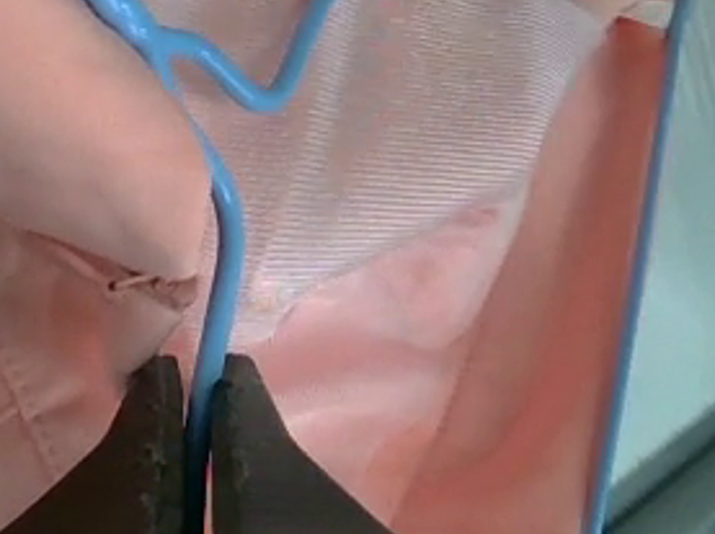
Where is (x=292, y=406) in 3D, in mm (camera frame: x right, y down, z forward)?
(-13, 28, 205)

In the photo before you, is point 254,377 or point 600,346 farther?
point 600,346

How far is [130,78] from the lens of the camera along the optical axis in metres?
0.129

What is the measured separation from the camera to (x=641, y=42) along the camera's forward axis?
265 mm

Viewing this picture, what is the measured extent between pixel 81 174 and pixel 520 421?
0.151 metres

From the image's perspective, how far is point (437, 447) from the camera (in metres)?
0.240

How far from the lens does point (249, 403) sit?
4.81 inches

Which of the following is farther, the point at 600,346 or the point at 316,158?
the point at 600,346

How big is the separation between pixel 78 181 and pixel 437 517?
0.447ft

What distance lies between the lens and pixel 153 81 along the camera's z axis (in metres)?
0.133

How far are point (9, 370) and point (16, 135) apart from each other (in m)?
0.054

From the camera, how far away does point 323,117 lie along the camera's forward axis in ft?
0.579

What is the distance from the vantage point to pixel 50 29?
0.398 feet

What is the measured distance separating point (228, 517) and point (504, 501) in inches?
6.25

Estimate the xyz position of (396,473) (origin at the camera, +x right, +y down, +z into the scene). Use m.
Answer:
(0.008, 0.047, 0.232)

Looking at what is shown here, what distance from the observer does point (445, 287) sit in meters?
0.230

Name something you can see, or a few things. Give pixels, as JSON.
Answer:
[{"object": "light-blue wire hanger", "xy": [153, 34]}]

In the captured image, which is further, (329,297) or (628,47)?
(628,47)
